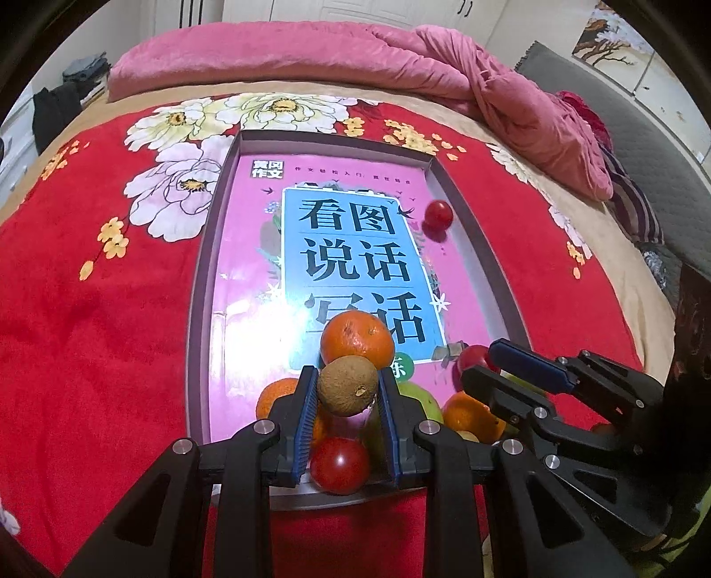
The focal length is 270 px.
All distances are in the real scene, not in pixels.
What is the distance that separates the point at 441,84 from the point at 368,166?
515 millimetres

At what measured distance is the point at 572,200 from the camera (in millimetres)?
494

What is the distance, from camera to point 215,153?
241 millimetres

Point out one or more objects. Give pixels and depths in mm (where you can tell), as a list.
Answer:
- shallow tray (201,284): 148 mm
- brown kiwi (348,384): 106 mm
- pink duvet (310,48)
- red floral bedspread (89,311)

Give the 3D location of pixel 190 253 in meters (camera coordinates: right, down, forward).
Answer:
(-0.121, -0.039, 0.180)

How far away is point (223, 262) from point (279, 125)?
216 millimetres

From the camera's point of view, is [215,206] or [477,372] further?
[215,206]

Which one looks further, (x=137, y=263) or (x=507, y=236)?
(x=507, y=236)

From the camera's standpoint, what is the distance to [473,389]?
133mm

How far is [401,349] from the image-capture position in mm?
183

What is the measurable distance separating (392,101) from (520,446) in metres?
0.63

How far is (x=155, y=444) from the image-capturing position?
0.11 m

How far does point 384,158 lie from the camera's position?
0.28 metres

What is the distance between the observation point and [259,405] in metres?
0.12

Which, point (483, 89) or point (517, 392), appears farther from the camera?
point (483, 89)

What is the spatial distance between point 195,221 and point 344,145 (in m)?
0.18

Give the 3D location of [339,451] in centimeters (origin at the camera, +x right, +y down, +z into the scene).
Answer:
(-0.5, 6.7, 11.2)

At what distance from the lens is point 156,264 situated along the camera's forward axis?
165mm
